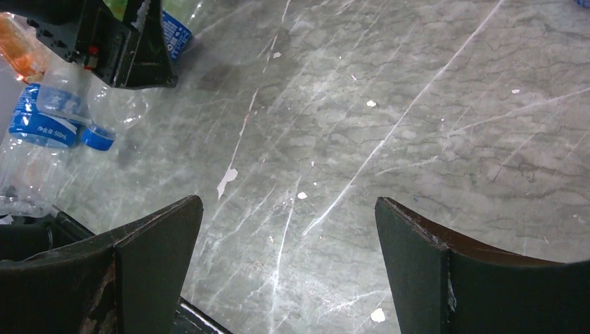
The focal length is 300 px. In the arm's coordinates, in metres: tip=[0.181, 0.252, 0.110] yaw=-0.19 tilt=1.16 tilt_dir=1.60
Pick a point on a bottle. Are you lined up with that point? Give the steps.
Bottle: at (40, 138)
Spot straight below the gripper: (352, 216)
Error right in the image ≈ -0.391 m
Error up in the image ≈ 0.107 m
Image right, in the arm's axes = (cos(yaw), sin(yaw)) = (cos(-0.19), sin(-0.19)) = (0.982, -0.189)
Image up, in the arm's axes = (-sin(yaw), cos(yaw)) = (0.189, 0.982)
Move = error right × image right + error up × image up = -0.391 × (0.982, -0.189) + 0.107 × (0.189, 0.982) = (-0.364, 0.179) m
Goal = tip + move = (0.181, 0.252) + (-0.364, 0.179) = (-0.183, 0.431) m
Length of the move = √((-0.364)² + 0.179²) = 0.406 m
Lined up (within 0.02 m)? 0.406 ≥ 0.02, so no
